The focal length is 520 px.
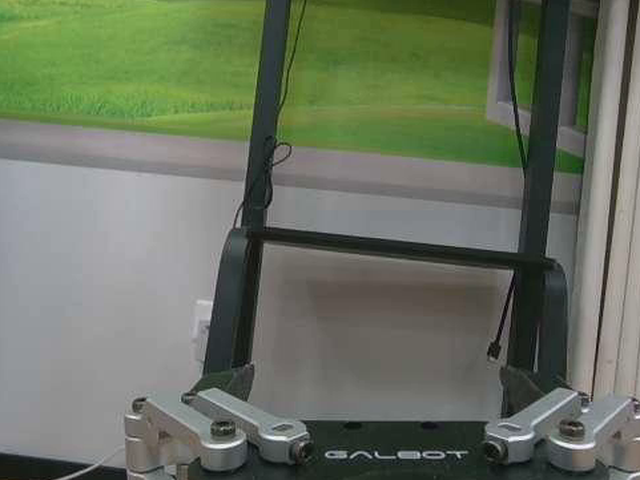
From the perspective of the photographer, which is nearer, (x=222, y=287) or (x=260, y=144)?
(x=222, y=287)

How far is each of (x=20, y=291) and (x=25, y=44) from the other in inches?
20.67

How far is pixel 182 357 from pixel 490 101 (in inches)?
32.27

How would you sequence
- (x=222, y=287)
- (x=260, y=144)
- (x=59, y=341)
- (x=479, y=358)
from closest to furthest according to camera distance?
(x=222, y=287) → (x=260, y=144) → (x=479, y=358) → (x=59, y=341)

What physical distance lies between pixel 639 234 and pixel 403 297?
44.4 cm

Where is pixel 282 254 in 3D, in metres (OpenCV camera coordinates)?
(-0.075, 0.031, 1.071)

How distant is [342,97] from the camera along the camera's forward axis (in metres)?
1.078

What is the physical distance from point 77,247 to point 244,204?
41.8cm

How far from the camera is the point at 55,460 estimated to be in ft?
3.609

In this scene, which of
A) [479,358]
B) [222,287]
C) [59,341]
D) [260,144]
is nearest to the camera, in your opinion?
[222,287]

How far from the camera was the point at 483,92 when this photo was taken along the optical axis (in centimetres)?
104.9

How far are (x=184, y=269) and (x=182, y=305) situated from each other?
0.244ft

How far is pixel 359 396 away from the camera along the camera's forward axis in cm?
104.8

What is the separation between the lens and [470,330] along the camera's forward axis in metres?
1.033

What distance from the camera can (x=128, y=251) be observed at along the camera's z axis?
1.109 m

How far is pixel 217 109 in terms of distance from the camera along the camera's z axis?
1.103 metres

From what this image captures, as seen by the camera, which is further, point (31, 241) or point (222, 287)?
point (31, 241)

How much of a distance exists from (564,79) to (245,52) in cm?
65.7

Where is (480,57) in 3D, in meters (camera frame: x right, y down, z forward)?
(0.329, -0.372, 1.053)

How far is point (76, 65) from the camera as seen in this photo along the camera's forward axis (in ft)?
3.731

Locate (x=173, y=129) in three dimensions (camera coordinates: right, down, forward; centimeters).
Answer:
(-30.3, -22.9, 111.0)

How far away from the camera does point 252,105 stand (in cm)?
109.5

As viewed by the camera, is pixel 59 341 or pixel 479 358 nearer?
pixel 479 358
